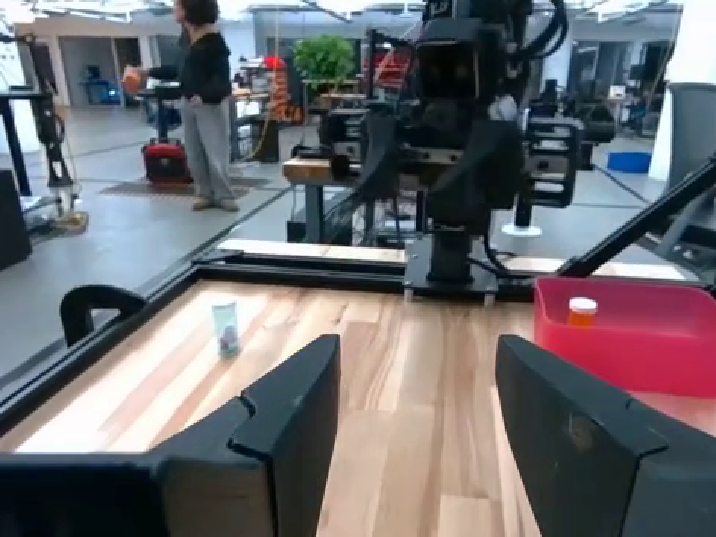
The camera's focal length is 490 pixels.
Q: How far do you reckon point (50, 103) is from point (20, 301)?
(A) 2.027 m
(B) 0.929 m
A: A
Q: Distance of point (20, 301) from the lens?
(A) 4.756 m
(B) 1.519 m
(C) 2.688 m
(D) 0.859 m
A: C
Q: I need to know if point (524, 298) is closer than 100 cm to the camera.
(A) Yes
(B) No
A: A
